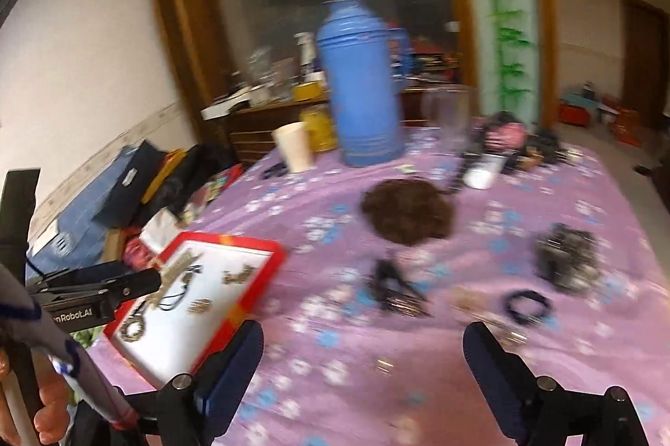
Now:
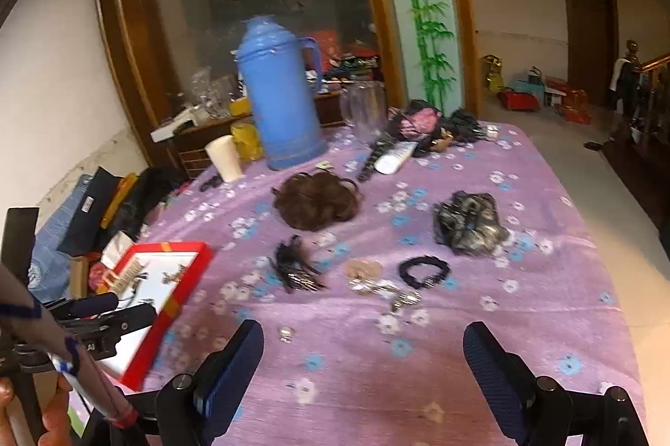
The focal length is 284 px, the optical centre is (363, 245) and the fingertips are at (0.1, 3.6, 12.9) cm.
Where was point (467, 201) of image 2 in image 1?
[572, 238]
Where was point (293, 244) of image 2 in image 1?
[390, 260]
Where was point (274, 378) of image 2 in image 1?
[371, 415]
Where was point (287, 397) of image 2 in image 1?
[387, 436]
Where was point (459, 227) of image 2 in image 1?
[562, 264]
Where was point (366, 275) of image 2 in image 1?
[472, 306]
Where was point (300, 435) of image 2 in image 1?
out of view
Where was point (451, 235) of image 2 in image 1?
[554, 271]
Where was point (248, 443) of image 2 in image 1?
out of view
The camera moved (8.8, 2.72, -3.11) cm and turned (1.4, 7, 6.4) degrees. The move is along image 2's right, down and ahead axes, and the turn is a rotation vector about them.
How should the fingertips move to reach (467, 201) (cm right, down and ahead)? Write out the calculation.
Same point in image 1: (572, 238)
Lens distortion: too large to triangulate
Depth by eye ≈ 34.3 cm
Right of the camera ≈ 13.4 cm
Down from the camera ≈ -5.6 cm
Offset = (right, down, depth) - fingertips = (13.4, -5.6, 34.3) - (0.1, 3.6, 12.9) = (13.3, -9.2, 21.4) cm
Between the fingers? no
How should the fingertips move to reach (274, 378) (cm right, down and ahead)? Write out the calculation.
Same point in image 1: (371, 415)
Lens distortion: too large to triangulate
Depth by eye ≈ 25.8 cm
Right of the camera ≈ -9.0 cm
Down from the camera ≈ 13.7 cm
Offset = (right, down, depth) - fingertips = (-9.0, 13.7, 25.8) - (0.1, 3.6, 12.9) = (-9.1, 10.1, 12.9) cm
Between the fingers? no
